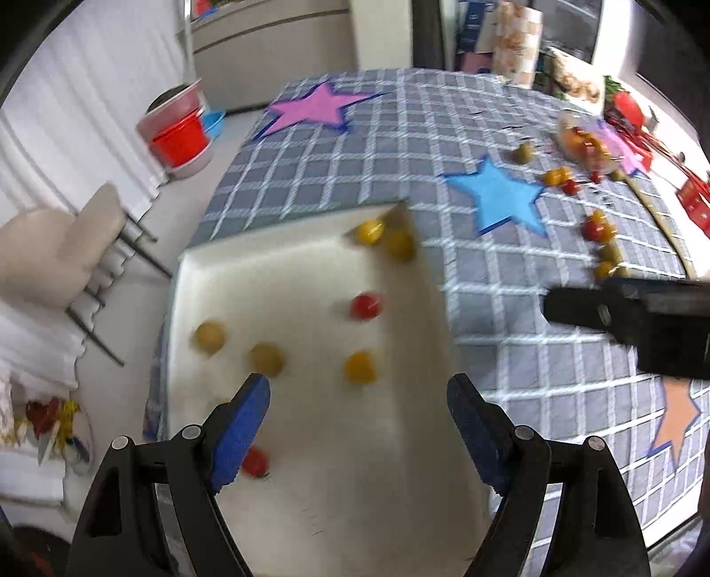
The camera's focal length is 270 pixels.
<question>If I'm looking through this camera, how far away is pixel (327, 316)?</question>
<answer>20.6 cm.</answer>
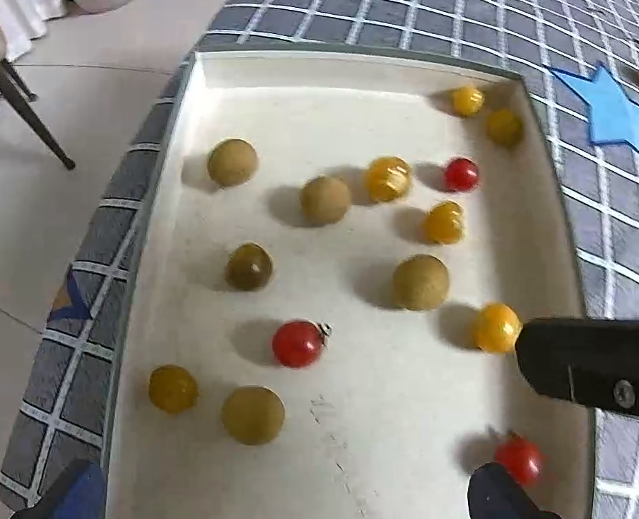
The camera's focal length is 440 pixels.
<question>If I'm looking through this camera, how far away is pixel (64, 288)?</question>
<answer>21.8 cm.</answer>
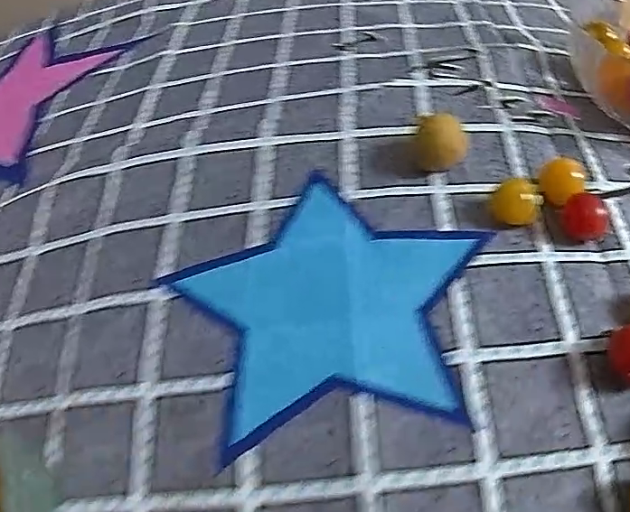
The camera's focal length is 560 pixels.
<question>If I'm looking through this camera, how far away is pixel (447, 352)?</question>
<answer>19.1 cm.</answer>
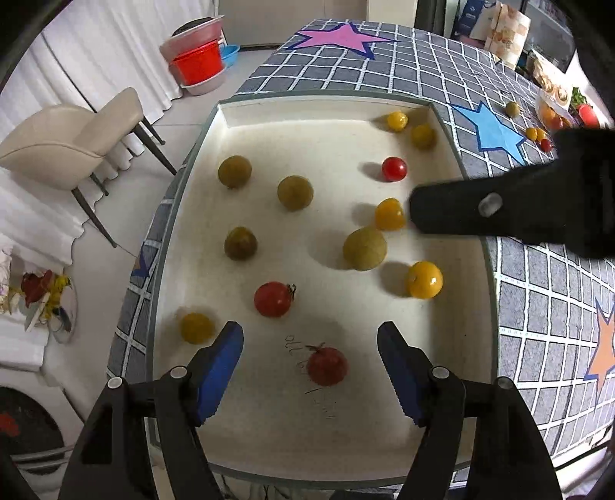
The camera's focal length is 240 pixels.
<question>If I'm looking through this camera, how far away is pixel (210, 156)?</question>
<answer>18.3 cm.</answer>
